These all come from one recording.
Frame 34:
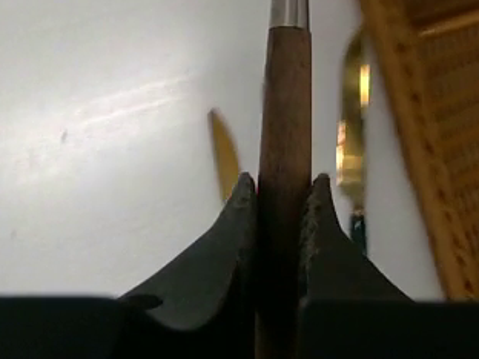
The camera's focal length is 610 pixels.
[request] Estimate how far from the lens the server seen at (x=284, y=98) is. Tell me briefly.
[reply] Depth: 13.7cm.
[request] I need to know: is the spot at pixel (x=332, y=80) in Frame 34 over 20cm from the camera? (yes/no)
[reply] yes
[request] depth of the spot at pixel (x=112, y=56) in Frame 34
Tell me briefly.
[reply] Looks like 35.3cm.
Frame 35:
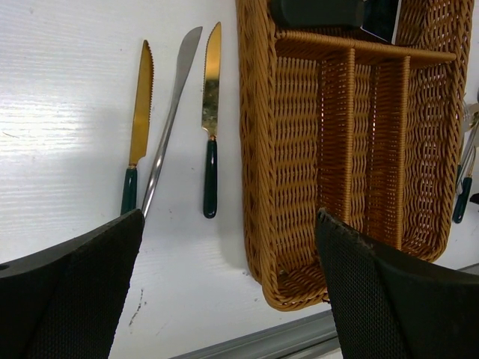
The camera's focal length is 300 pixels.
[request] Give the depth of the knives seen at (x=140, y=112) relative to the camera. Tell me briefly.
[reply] Estimated at 26.7cm.
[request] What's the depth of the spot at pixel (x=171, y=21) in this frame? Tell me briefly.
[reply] The camera is 26.9cm from the spot at pixel (x=171, y=21).
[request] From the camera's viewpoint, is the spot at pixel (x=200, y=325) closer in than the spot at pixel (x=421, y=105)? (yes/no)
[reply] yes
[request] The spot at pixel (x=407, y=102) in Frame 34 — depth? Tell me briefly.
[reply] I'd estimate 30.4cm.
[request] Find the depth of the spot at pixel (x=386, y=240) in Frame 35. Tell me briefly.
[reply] Its depth is about 37.2cm.
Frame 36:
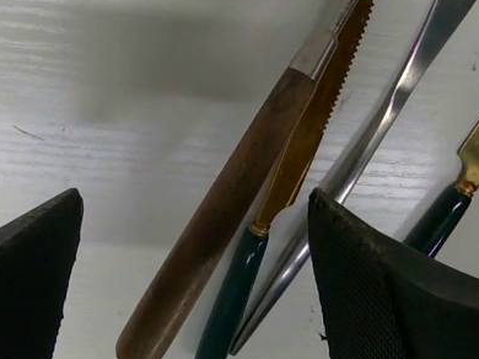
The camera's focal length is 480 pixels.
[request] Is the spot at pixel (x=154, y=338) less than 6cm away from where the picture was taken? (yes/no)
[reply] no
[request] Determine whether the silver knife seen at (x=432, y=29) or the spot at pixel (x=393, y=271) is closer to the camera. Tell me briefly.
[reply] It looks like the spot at pixel (x=393, y=271) is nearer.
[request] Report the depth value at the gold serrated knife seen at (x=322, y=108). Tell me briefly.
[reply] It's about 17.9cm away.
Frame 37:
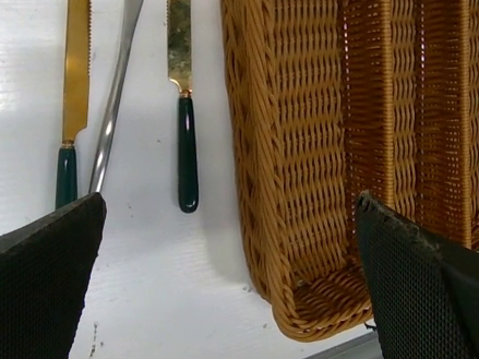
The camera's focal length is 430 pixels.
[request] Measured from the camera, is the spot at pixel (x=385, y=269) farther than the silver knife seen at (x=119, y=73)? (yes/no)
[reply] no
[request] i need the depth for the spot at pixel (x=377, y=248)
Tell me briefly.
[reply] 12.7cm.
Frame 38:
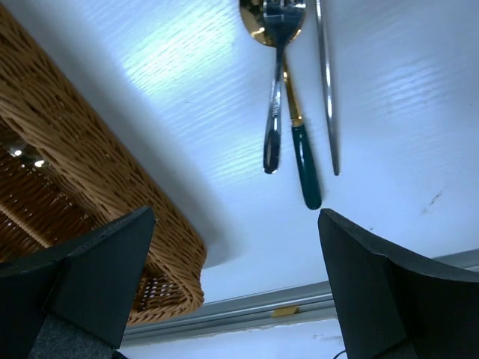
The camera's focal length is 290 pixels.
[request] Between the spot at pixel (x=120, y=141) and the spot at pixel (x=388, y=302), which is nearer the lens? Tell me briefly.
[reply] the spot at pixel (x=388, y=302)
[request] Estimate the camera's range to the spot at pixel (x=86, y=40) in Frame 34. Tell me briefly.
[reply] Depth: 35.1cm.
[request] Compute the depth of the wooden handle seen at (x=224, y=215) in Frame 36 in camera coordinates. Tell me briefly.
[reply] I'd estimate 14.2cm.
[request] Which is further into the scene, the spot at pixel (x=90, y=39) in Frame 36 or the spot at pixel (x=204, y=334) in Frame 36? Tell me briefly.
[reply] The spot at pixel (x=204, y=334) in Frame 36 lies farther out.
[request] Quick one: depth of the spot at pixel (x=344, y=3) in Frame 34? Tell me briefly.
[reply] Roughly 34.9cm.
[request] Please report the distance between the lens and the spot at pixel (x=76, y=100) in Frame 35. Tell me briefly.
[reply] Estimated at 24.7cm.
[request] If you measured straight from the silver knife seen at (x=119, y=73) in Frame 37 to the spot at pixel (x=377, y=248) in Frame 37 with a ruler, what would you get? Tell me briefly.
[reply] Best guess: 20.3cm.
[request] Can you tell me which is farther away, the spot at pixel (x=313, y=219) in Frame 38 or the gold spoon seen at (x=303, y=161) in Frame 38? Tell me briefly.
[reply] Farther: the spot at pixel (x=313, y=219) in Frame 38
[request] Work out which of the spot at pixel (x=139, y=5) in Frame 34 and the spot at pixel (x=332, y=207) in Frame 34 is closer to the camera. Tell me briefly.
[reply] The nearer one is the spot at pixel (x=332, y=207) in Frame 34.
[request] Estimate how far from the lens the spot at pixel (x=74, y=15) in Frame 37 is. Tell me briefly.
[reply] 25.1cm.
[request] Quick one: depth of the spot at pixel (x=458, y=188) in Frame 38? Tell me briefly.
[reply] The depth is 24.0cm.
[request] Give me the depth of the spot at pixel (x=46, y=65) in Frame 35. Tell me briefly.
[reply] That's 23.4cm.
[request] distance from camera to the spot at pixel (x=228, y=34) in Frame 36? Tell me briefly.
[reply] Its depth is about 16.2cm.
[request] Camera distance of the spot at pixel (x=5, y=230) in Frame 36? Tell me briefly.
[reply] The camera is 10.8cm from the spot at pixel (x=5, y=230) in Frame 36.
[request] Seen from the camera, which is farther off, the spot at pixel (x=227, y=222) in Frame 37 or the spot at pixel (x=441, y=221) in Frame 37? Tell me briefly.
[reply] The spot at pixel (x=441, y=221) in Frame 37 is deeper.
